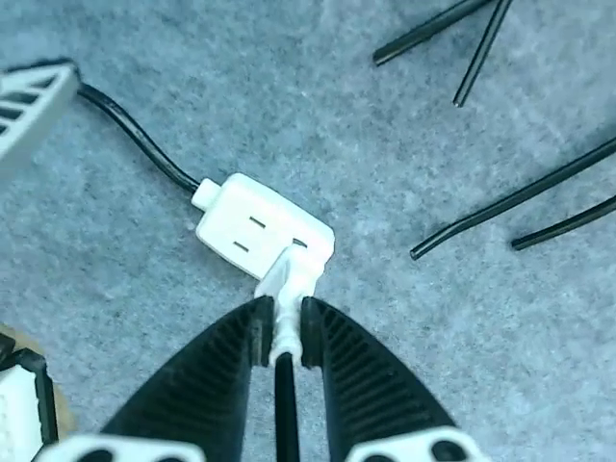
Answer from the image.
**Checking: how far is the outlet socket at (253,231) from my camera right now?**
16.6 cm or so.

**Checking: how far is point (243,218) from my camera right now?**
16.4 cm or so.

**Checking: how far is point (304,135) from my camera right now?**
16.9 cm or so.

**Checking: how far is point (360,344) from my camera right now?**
10.8 cm or so.

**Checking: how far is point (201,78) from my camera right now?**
16.1 cm or so.

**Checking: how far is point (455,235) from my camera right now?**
18.5 cm or so.

